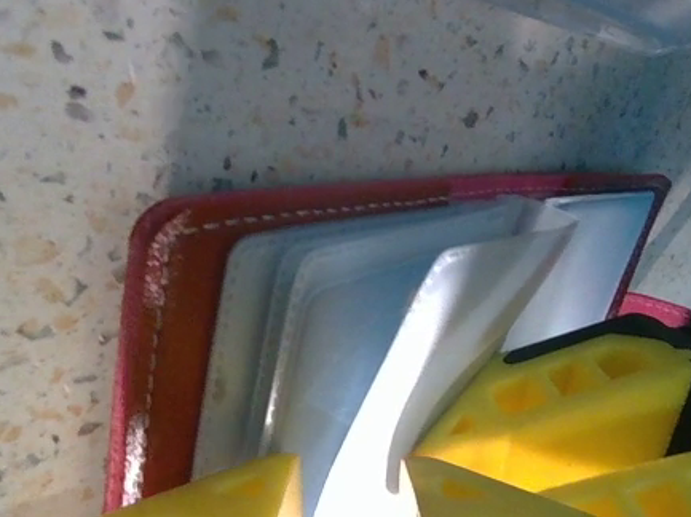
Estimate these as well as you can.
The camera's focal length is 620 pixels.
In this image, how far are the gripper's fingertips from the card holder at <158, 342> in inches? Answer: 1.5 inches
